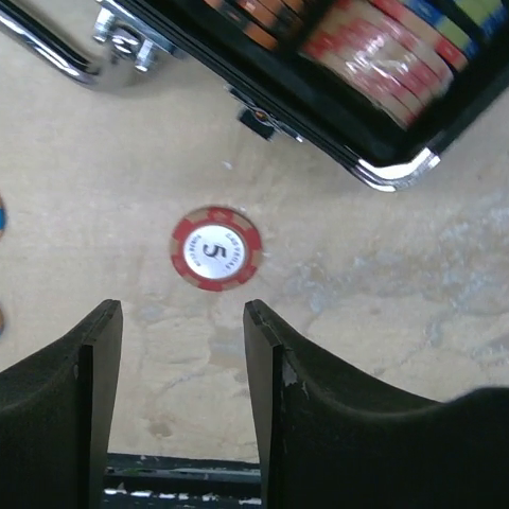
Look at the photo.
range to the red poker chip from gripper tips: 5.5 cm.
